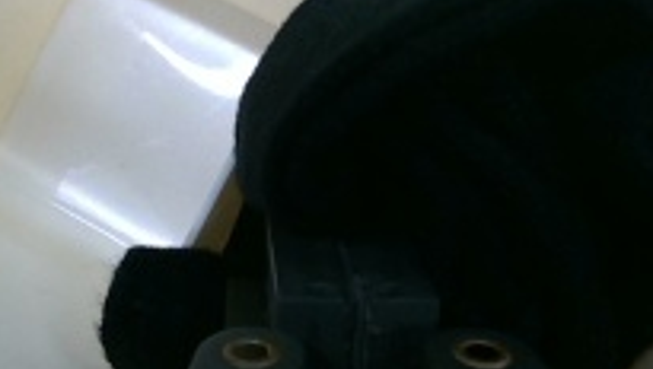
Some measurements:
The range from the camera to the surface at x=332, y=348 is 0.08 metres.
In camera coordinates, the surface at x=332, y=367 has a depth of 0.08 metres.
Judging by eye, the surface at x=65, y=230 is 0.14 metres from the camera.
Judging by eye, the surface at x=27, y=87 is 0.15 metres from the camera.
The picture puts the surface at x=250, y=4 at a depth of 0.13 metres.
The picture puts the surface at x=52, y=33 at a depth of 0.15 metres.
